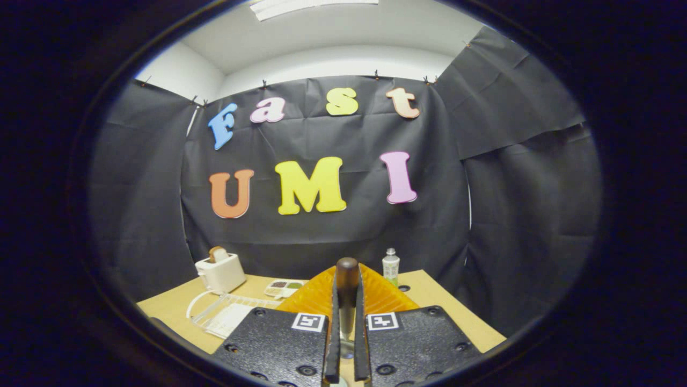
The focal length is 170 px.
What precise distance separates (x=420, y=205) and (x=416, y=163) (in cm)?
24.8

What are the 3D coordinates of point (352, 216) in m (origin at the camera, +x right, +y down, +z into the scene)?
(0.019, 0.103, 0.821)

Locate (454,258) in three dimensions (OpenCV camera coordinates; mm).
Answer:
(624, 409, 811)

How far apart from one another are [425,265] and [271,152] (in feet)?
3.529

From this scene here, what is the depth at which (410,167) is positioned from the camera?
33.19 inches

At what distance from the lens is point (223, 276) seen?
462 millimetres

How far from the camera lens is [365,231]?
815 mm

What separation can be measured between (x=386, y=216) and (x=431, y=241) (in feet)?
0.995

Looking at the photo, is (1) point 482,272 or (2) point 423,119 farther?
(2) point 423,119

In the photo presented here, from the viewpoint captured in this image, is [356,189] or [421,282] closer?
[421,282]

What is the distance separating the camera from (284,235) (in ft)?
2.610

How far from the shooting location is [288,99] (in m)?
0.835

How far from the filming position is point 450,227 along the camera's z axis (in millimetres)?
822

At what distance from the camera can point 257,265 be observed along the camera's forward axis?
0.769 metres

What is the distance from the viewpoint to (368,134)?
2.815ft

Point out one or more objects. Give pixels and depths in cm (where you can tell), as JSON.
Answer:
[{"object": "tan table", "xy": [445, 301], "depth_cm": 39.2}, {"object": "orange plate", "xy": [375, 295]}, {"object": "small bottle", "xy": [390, 266], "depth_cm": 52.6}, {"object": "spoon", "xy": [346, 279]}, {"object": "white toaster", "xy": [220, 271], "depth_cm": 45.8}]

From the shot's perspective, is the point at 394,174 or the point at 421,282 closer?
the point at 421,282

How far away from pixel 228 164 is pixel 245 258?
24.03 inches
